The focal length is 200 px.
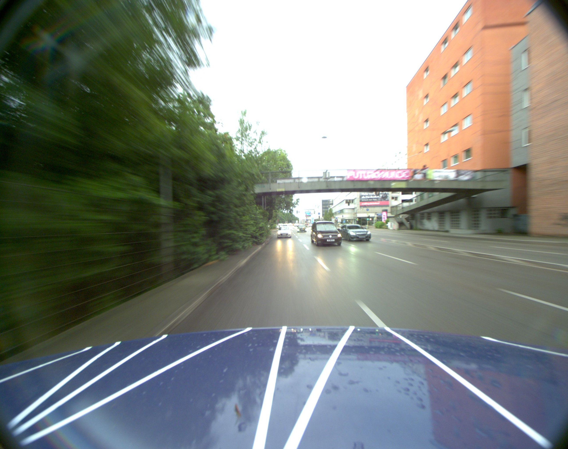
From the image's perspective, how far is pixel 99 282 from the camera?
3.19 meters

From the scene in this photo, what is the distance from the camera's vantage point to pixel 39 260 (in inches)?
117

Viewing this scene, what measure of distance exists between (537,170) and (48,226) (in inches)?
1129

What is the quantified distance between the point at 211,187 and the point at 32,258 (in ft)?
15.5

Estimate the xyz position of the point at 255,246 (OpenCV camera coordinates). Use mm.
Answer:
(-2166, 1456, 14534)

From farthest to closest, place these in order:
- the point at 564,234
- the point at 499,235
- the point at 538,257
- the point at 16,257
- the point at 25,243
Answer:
the point at 499,235 → the point at 564,234 → the point at 538,257 → the point at 16,257 → the point at 25,243

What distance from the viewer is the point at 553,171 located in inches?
615

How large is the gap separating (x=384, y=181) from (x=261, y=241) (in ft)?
40.3

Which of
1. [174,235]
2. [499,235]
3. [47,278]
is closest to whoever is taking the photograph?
[47,278]

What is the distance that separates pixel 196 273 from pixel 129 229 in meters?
2.50

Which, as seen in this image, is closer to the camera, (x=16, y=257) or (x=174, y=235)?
(x=16, y=257)

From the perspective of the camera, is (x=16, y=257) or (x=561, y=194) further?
(x=561, y=194)

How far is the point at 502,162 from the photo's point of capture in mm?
22027

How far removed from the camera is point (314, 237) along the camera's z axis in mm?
15195

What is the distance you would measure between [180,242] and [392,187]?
18092 mm

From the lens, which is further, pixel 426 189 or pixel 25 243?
pixel 426 189

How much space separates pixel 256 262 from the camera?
30.6 feet

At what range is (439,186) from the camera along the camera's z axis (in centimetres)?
1844

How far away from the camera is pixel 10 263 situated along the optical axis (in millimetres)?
2810

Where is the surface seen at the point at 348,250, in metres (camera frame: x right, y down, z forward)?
(3.79, 1.42, 11.94)

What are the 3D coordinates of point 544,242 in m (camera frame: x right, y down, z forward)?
(18.55, 1.11, 14.26)

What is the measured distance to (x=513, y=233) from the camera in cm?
2136

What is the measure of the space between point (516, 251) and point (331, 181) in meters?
13.8
